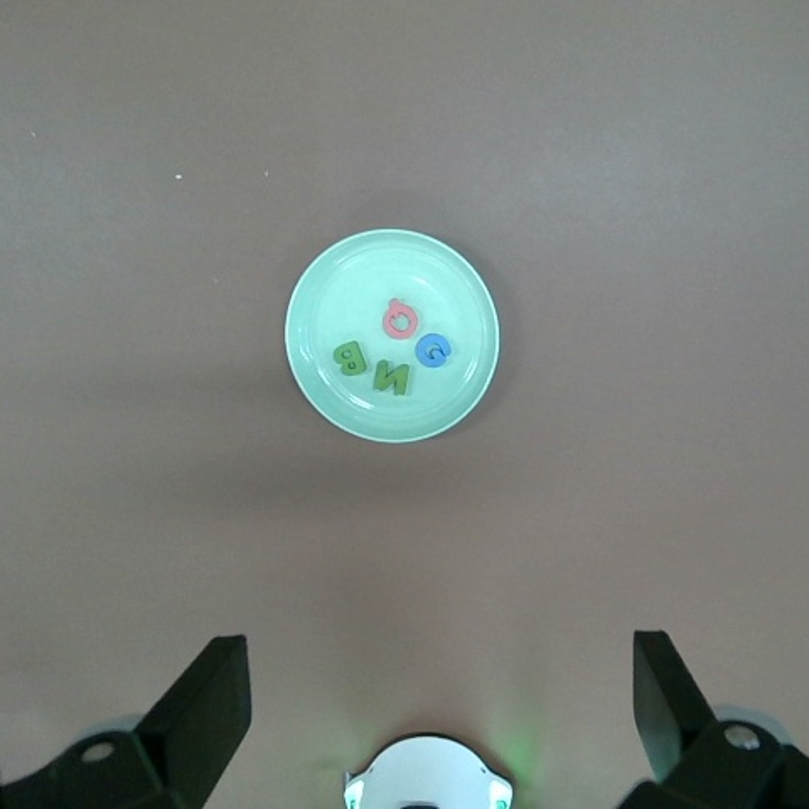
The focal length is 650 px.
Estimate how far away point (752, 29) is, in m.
0.566
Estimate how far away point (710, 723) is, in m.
0.112
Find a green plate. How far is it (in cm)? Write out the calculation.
Position in the image: (391, 324)
Opposite edges: (285, 336), (498, 336)
Span in pixels = 498 - 285 = 213 px
Real span: about 19.7 cm
Distance from the camera = focal length * real span / span in pixels = 650 * 19.7 / 213 = 60.1 cm
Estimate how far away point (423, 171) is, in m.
0.594
